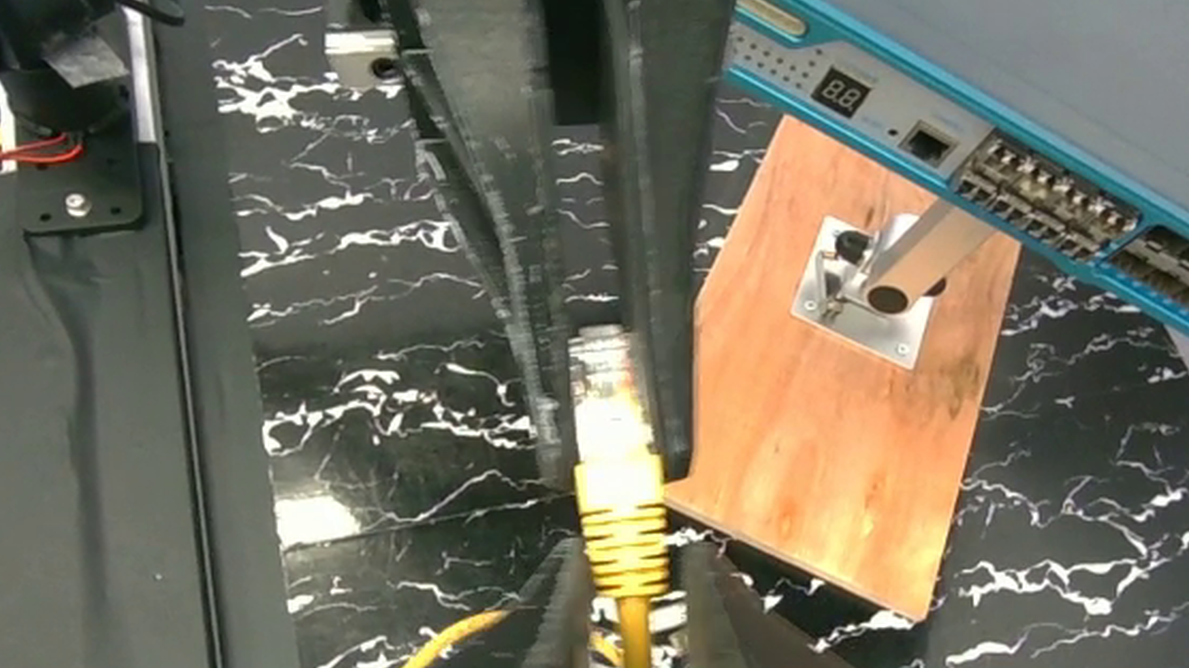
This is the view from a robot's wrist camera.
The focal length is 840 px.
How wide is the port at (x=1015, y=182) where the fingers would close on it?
Around 2.5 centimetres across.
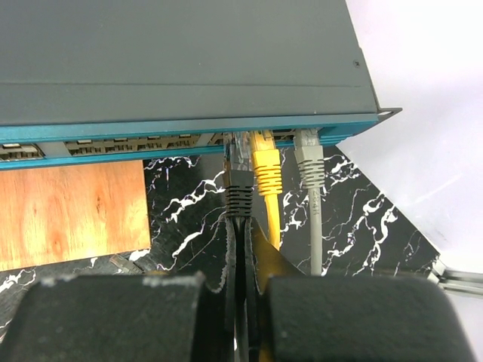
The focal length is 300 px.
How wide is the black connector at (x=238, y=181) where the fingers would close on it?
Around 1.2 centimetres across.
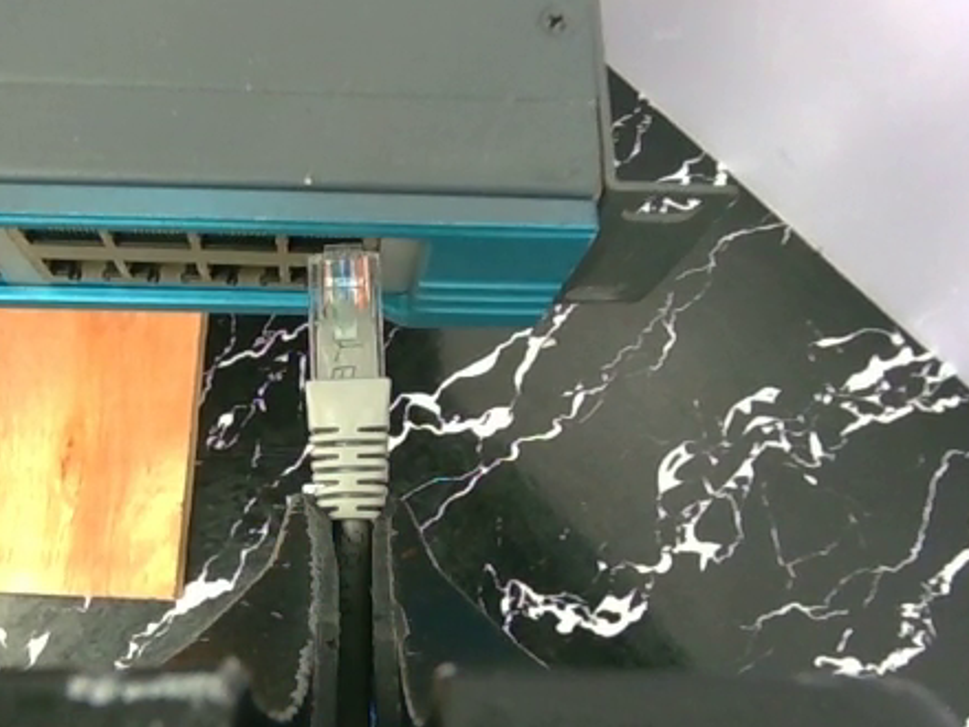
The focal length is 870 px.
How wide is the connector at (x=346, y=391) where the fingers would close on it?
Around 1.2 centimetres across.
